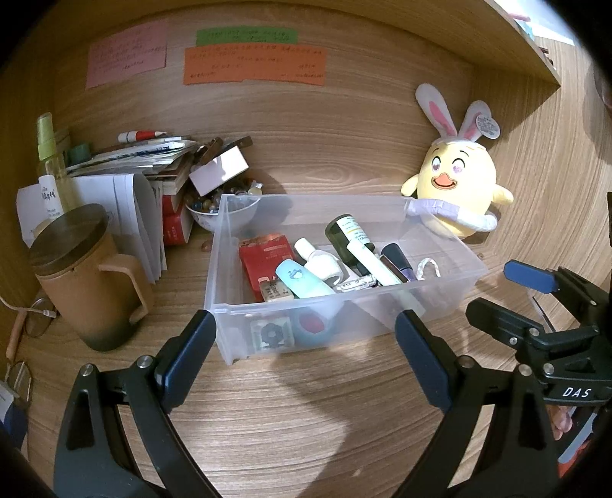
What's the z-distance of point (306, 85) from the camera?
0.291 m
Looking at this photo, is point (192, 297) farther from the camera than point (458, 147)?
no
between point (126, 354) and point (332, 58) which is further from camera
point (332, 58)
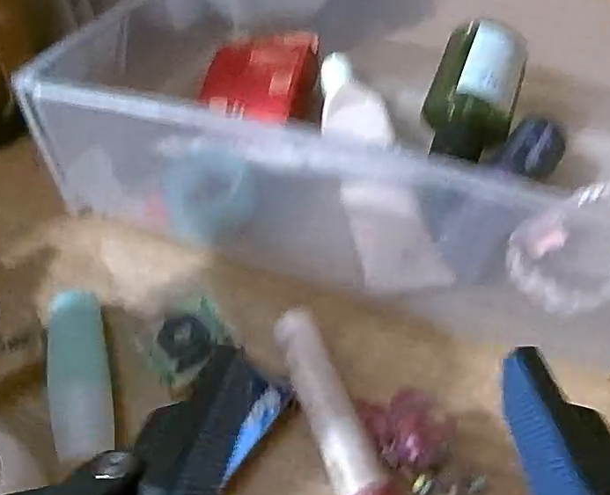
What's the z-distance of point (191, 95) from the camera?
0.297 m
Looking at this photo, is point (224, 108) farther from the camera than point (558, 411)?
yes
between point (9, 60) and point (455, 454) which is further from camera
point (9, 60)
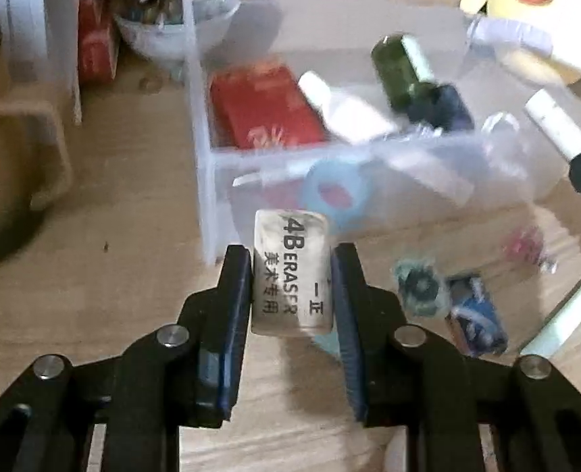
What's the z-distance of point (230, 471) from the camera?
0.156 m
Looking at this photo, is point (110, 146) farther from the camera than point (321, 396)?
yes
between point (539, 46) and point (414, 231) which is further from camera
point (539, 46)
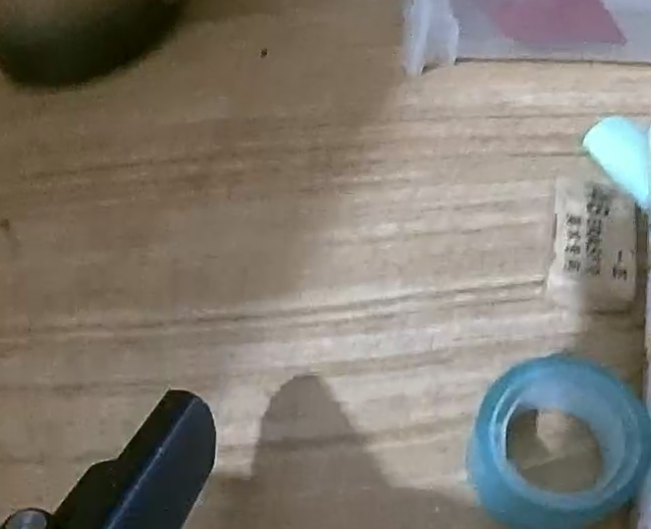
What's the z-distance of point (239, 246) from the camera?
0.173 m
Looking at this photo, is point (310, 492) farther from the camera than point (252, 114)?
no
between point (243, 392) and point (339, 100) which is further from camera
point (339, 100)
